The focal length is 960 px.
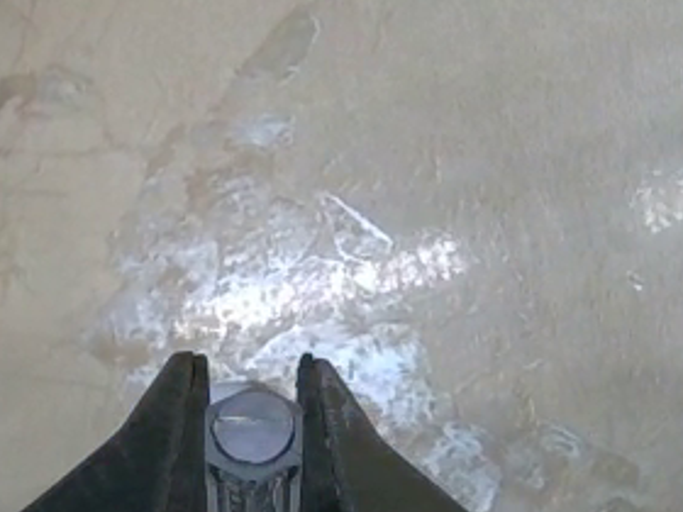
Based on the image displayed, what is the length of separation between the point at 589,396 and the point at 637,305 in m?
0.023

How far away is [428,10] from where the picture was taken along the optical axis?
9.54 inches

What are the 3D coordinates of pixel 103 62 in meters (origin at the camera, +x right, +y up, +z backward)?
(-0.071, 0.058, -0.282)

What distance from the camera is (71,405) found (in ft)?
0.917

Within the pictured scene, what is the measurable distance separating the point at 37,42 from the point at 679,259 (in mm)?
196

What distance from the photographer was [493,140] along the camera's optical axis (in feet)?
0.768

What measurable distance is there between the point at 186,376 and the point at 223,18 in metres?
0.159

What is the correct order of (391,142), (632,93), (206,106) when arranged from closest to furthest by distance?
(632,93)
(391,142)
(206,106)

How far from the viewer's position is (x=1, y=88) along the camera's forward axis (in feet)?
0.975

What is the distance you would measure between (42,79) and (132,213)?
0.182ft

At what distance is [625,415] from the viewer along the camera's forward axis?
0.718 ft

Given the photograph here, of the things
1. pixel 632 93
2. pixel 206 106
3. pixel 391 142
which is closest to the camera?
pixel 632 93

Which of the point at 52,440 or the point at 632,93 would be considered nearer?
the point at 632,93

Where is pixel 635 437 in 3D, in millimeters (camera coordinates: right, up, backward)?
(65, -40, -218)

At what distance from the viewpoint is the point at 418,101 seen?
242 mm

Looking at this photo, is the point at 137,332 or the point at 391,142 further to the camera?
the point at 137,332

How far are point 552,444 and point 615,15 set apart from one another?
3.91 inches

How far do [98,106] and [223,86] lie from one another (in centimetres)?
4.3

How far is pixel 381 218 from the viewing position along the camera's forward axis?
244mm

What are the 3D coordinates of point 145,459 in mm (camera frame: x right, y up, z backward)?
(-21, -21, -100)

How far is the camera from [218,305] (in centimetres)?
26.2

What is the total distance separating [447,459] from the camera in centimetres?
23.4

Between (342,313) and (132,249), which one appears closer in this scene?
(342,313)
